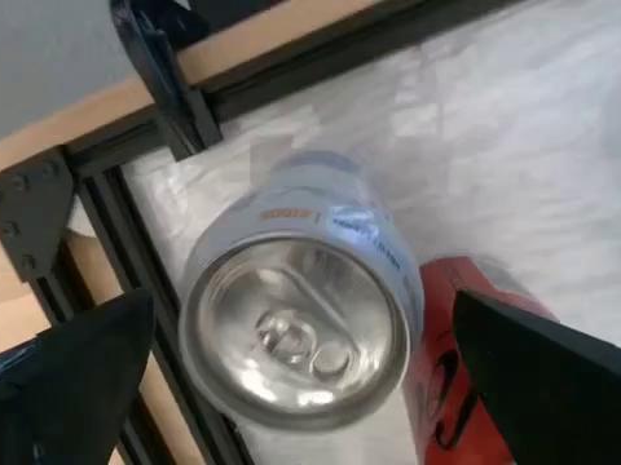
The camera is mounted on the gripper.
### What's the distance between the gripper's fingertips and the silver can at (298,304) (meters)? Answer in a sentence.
The gap from the gripper tips to the silver can at (298,304) is around 0.007 m.

